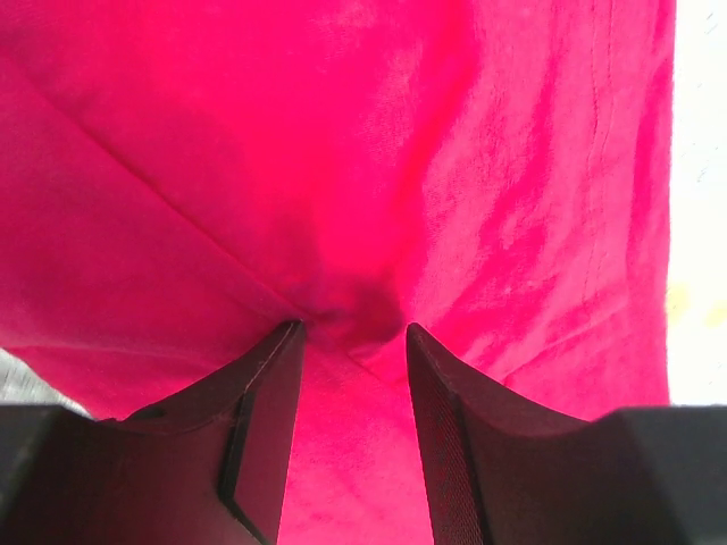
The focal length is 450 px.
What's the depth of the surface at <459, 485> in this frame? 68 millimeters
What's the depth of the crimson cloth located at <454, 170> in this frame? 139 millimeters
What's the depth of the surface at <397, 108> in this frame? 128 millimeters
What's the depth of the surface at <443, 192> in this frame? 140 millimeters
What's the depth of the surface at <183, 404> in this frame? 78 millimeters
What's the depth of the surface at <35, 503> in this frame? 32 millimeters
